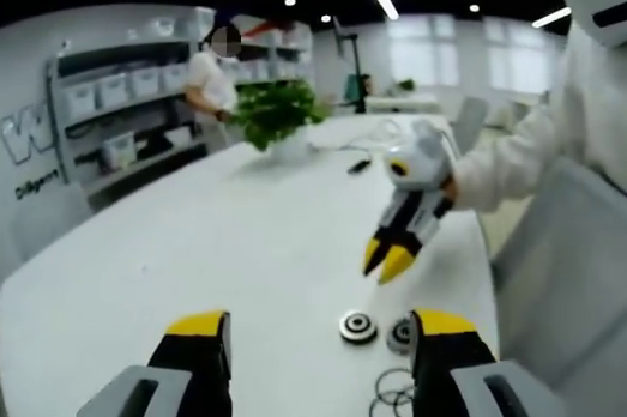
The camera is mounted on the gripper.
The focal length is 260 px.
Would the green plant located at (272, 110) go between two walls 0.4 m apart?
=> yep
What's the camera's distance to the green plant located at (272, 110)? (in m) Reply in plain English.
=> It's about 0.792 m away.
